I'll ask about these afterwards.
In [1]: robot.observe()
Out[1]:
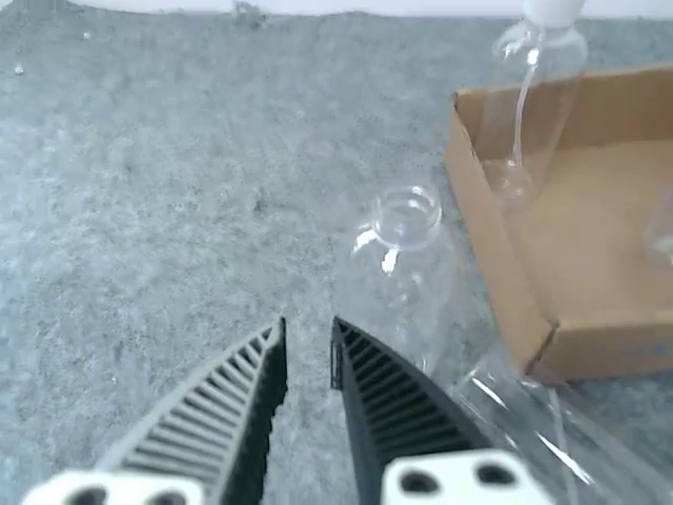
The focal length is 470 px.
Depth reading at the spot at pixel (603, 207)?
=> 32.5 cm
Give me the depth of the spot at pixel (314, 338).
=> 27.4 cm
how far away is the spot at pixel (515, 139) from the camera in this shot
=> 29.7 cm
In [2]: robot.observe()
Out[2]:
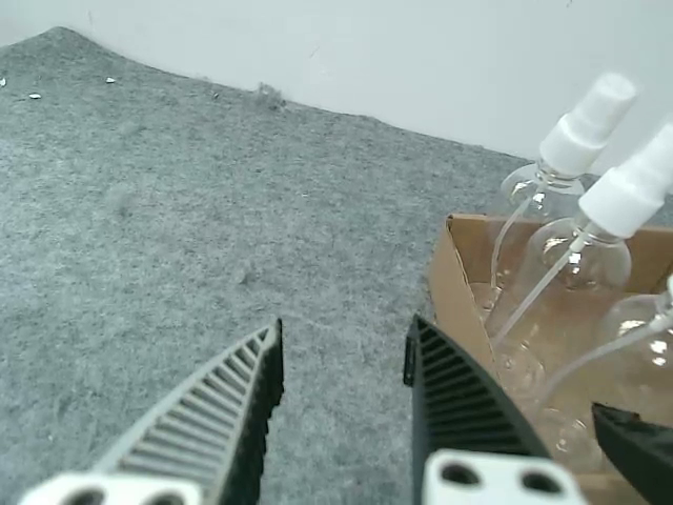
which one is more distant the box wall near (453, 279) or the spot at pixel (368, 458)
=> the box wall near (453, 279)
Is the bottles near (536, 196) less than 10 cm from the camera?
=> no
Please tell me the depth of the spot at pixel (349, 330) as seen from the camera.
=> 27.1 cm
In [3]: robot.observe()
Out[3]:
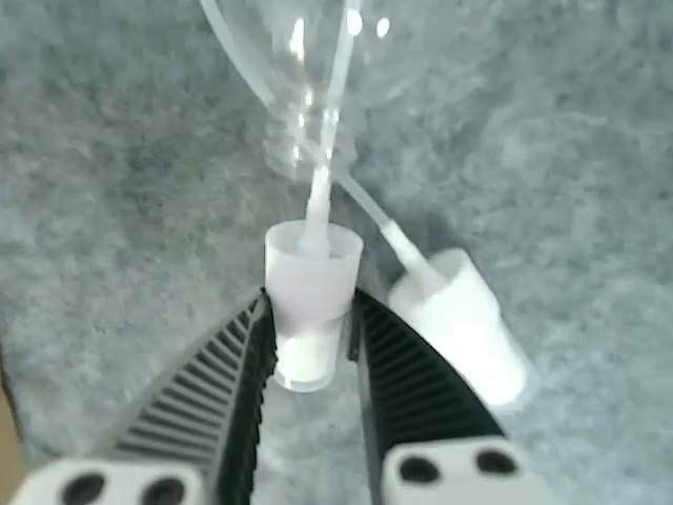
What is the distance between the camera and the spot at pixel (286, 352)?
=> 12.5 cm
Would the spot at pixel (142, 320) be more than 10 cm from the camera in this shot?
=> yes
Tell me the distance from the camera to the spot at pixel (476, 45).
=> 12.1 cm
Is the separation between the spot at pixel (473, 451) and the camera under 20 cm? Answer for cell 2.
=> yes
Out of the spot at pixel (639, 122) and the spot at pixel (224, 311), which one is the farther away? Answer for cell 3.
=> the spot at pixel (224, 311)
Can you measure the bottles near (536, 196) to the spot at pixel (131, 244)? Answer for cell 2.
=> 24.0 cm
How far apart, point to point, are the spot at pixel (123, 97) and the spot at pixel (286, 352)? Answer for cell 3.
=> 8.2 cm
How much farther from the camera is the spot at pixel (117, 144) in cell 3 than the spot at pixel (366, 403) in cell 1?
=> 3.2 cm
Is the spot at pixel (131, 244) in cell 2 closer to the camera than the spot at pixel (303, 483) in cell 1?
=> no
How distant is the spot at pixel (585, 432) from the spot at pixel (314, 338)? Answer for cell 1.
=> 14.7 cm
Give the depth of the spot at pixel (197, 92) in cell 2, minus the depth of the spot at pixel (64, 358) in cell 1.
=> 19.4 cm
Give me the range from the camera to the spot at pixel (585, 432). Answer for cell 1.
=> 23.7 cm
